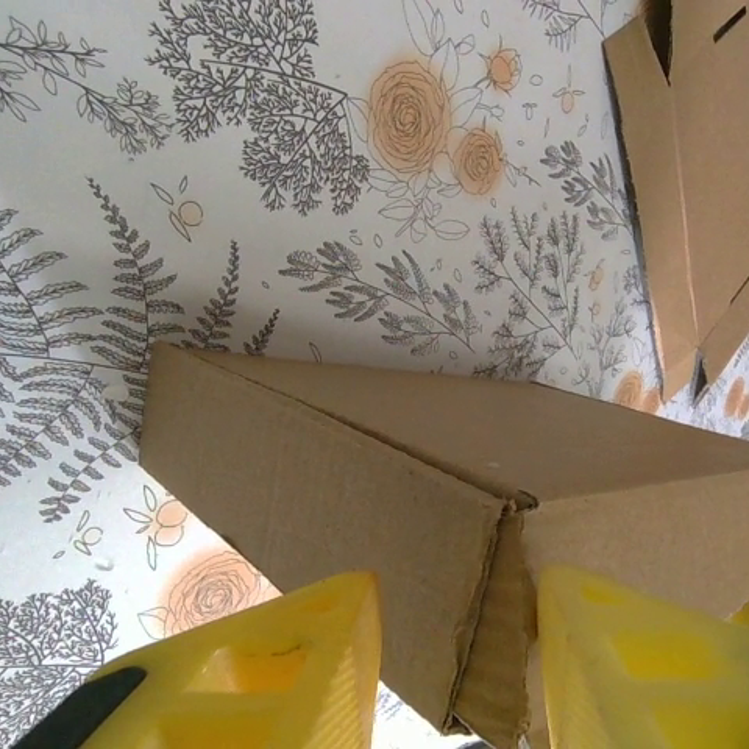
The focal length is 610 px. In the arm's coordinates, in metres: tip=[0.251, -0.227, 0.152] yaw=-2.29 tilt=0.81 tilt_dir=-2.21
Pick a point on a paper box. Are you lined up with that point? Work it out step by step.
Paper box: pixel (445, 484)
Going straight down, the gripper lands at: (436, 582)
Offset right in the picture ≈ 0.009 m
Offset up in the picture ≈ 0.011 m
Picture right, in the arm's axes = (cos(yaw), sin(yaw)) = (cos(-2.29), sin(-2.29)) = (-0.659, -0.752)
Picture up, in the arm's axes = (-sin(yaw), cos(yaw)) = (0.752, -0.659)
Move = offset right × picture right + offset up × picture up = 0.009 × (-0.659, -0.752) + 0.011 × (0.752, -0.659) = (0.002, -0.014) m
New position = tip + move = (0.251, -0.227) + (0.002, -0.014) = (0.253, -0.241) m
Distance to move = √(0.002² + (-0.014)²) = 0.014 m
Lined up (within 0.02 m)? 0.014 < 0.02, so yes
